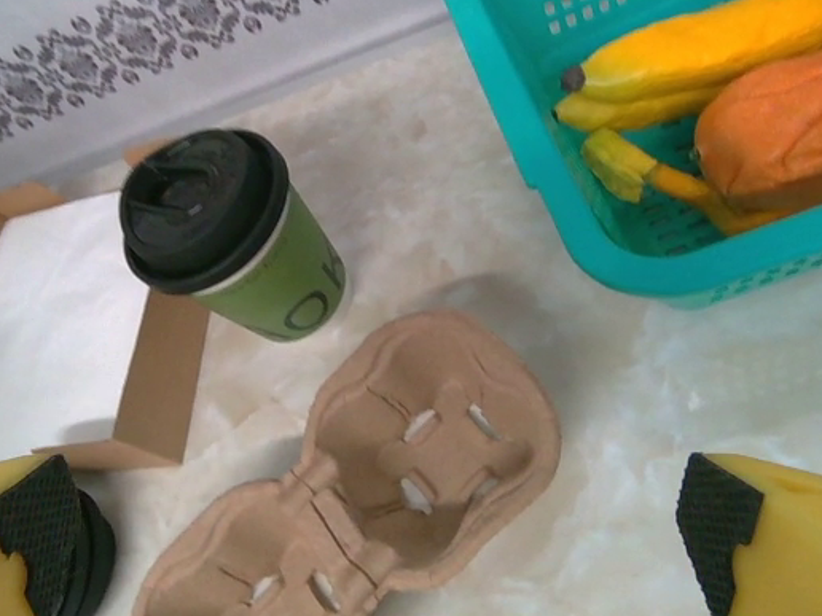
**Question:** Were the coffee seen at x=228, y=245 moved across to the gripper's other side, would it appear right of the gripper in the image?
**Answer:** yes

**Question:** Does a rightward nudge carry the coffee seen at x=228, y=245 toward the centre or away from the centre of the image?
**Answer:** toward the centre

